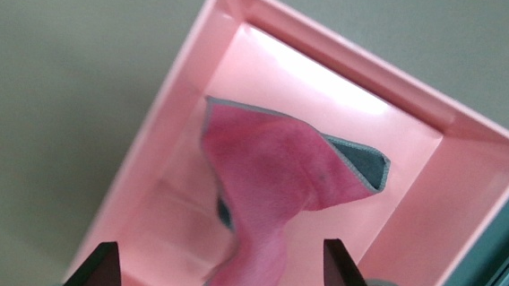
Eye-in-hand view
Is the crimson-pink cloth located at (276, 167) within a radius of 0.08 meters around the gripper fingertips? (yes/no)
No.
